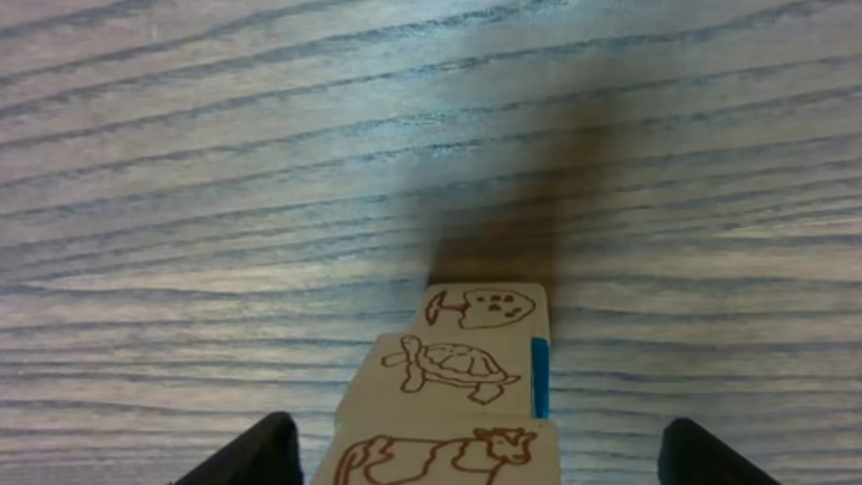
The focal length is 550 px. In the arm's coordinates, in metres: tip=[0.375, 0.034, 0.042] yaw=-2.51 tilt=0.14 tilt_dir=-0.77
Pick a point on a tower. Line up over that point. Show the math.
Tower: at (463, 365)
Spot straight below the gripper: (497, 325)
Gap right in the image ≈ -0.005 m
Gap up in the image ≈ 0.011 m, after correcting for the viewing angle (in raw pixels, the point is below the landing spot)
Image right, in the arm's axes = (cos(yaw), sin(yaw)) = (cos(-2.51), sin(-2.51)) = (-0.807, -0.590)
Image up, in the arm's axes = (-sin(yaw), cos(yaw)) = (0.590, -0.807)
Move = gap right × image right + gap up × image up = -0.005 × (-0.807, -0.590) + 0.011 × (0.590, -0.807) = (0.011, -0.006) m
Goal = tip + move = (0.375, 0.034) + (0.011, -0.006) = (0.386, 0.028) m
Distance to move = √(0.011² + (-0.006)²) = 0.013 m
Lined up already (within 0.02 m)? 0.013 < 0.02, so yes
